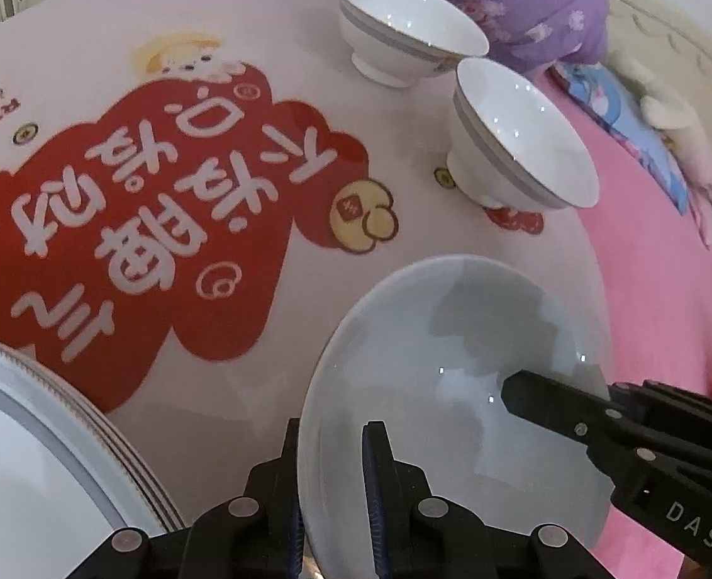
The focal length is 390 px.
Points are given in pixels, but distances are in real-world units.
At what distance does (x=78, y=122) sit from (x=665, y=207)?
1.337 metres

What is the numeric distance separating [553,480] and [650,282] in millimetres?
798

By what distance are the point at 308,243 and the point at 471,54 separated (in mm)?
212

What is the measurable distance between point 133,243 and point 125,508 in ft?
0.470

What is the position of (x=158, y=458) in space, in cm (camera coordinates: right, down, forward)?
(-9.2, 7.8, 16.1)

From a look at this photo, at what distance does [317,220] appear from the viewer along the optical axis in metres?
0.247

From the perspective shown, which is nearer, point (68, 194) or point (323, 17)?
point (68, 194)

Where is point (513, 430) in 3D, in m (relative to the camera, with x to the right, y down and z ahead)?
(0.073, 0.062, 0.166)

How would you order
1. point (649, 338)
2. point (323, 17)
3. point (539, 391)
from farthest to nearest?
point (649, 338)
point (323, 17)
point (539, 391)

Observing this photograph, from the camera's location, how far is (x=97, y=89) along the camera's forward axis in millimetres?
225

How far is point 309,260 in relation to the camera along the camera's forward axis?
234 millimetres

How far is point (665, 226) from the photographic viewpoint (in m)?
0.880

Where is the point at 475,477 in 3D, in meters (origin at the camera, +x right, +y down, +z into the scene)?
(0.055, 0.083, 0.163)

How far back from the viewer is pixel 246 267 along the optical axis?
218 mm

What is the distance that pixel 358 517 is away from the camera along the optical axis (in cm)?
13.5

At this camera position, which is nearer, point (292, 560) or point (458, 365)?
point (292, 560)

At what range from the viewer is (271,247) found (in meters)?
0.228

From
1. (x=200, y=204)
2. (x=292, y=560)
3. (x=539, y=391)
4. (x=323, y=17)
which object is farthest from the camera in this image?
(x=323, y=17)

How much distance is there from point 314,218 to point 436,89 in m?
0.217

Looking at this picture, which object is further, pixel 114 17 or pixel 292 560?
pixel 114 17

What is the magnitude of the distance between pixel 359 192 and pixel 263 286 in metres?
0.097

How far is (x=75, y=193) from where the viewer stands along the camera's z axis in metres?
0.194

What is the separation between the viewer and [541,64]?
0.573 m
